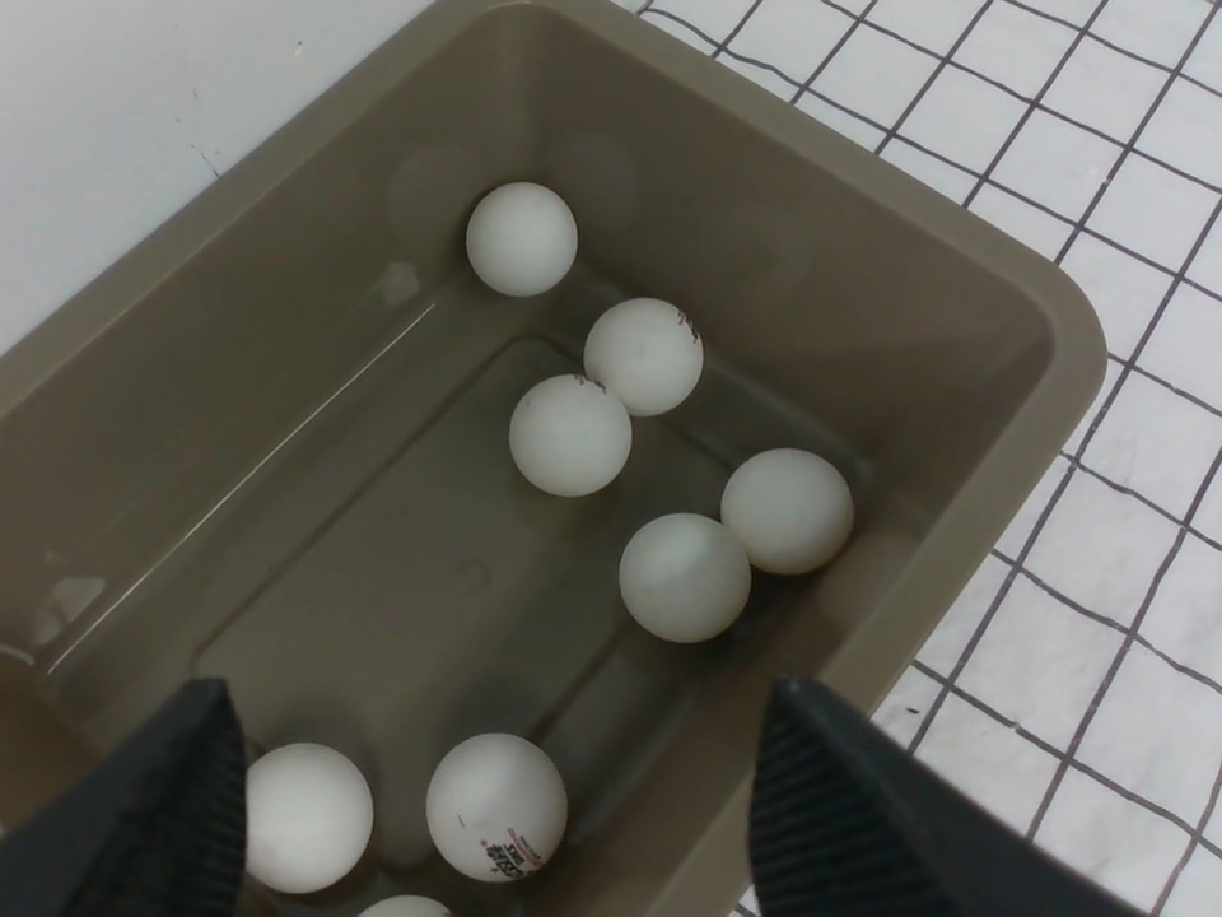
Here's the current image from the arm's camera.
**Would you mind estimating how wide the plain ball at (789, 501) is?
1: 129 millimetres
2: 70 millimetres
3: 21 millimetres
4: 39 millimetres**
4: 39 millimetres

